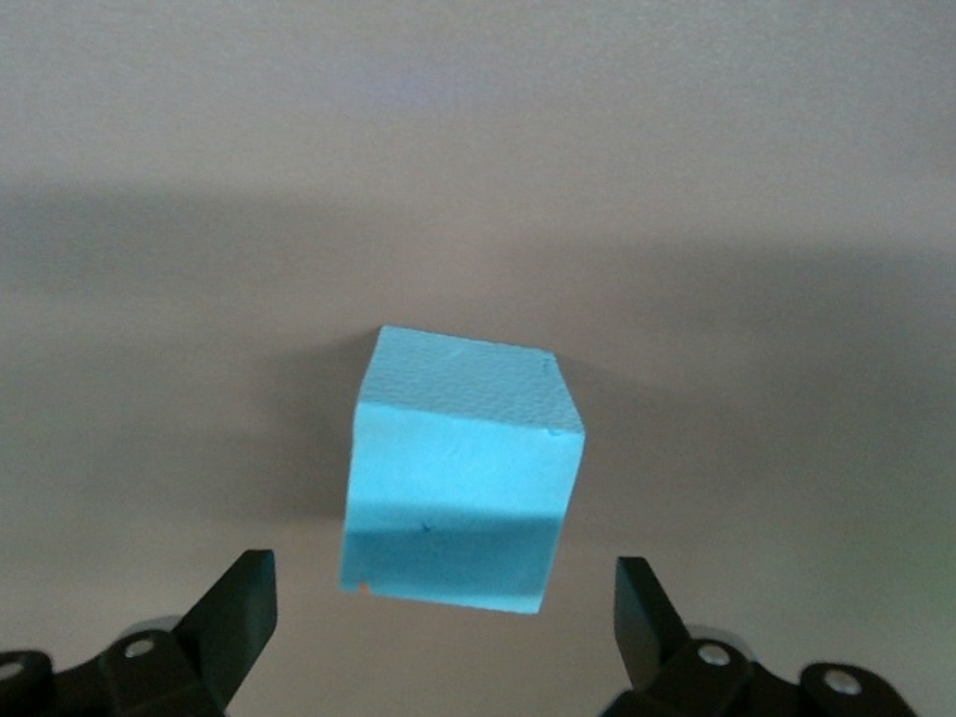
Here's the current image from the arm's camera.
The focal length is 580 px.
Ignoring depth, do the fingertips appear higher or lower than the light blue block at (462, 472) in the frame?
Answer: Lower
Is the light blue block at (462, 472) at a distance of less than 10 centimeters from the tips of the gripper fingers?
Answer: Yes
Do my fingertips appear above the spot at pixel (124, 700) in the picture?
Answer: Yes
